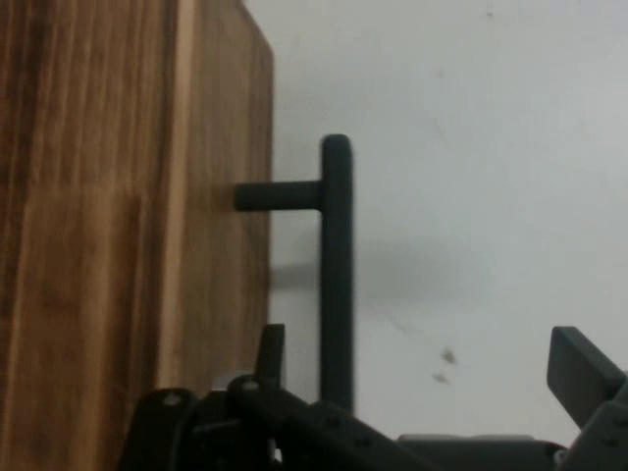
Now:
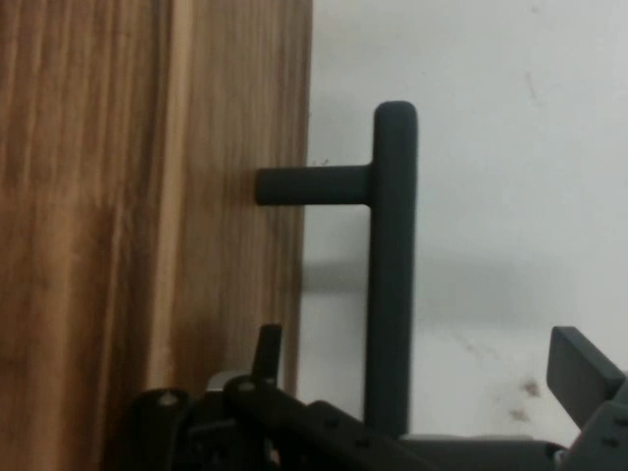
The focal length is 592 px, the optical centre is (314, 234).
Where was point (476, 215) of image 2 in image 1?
[403, 225]
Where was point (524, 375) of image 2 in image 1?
[443, 346]
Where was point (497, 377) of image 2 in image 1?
[422, 349]
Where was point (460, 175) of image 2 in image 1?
[391, 194]
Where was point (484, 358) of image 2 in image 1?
[412, 335]
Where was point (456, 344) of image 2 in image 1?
[391, 326]
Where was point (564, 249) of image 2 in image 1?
[469, 248]
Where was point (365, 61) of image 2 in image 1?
[316, 109]
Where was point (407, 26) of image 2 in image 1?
[348, 83]
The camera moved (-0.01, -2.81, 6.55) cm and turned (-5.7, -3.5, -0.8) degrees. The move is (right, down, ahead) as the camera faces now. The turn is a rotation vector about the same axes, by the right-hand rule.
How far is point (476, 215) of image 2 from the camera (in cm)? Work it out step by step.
Match in image 1: (403, 225)
Lens distortion: small
Corrected for the turn = (403, 225) rotated by (5.7, 3.5, 0.8) degrees = (442, 167)
Disparity in y = 167 - 215 = -48 px
Pixels from centre = 167 - 234 = -67 px
Depth = (focal length * move down - pixels from centre * move ahead) / disparity = (592 * (-2.81) - (-67) * 6.55) / (-48) = (-1663.52 - (-438.85)) / (-48) = -1224.67 / (-48) = 25.5 cm
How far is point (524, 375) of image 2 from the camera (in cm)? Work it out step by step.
Match in image 1: (443, 346)
Lens distortion: small
Corrected for the turn = (443, 346) rotated by (5.7, 3.5, 0.8) degrees = (478, 289)
Disparity in y = 289 - 375 = -86 px
Pixels from centre = 289 - 234 = 55 px
Depth = (focal length * move down - pixels from centre * move ahead) / disparity = (592 * (-2.81) - 55 * 6.55) / (-86) = (-1663.52 - 360.25) / (-86) = -2023.77 / (-86) = 23.5 cm
